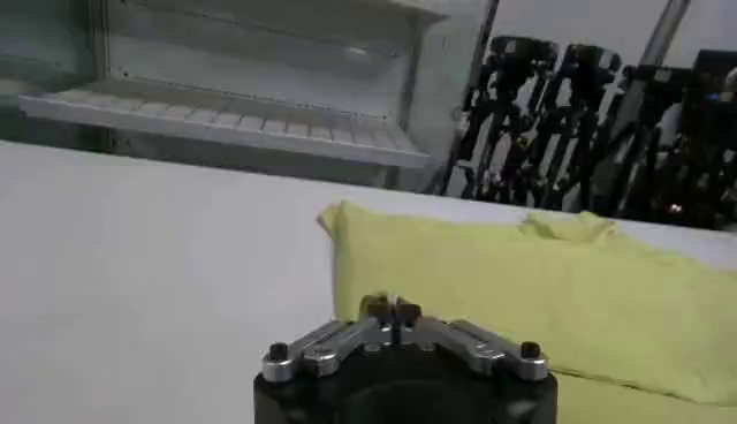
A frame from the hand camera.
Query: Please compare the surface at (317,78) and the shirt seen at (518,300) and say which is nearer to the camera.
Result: shirt seen at (518,300)
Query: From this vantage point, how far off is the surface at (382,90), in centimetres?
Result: 124.6
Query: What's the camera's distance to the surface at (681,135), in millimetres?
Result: 1132
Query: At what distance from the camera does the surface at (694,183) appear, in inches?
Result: 48.5
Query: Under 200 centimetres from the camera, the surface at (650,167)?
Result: yep
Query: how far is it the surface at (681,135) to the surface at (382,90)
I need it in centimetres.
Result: 91.5
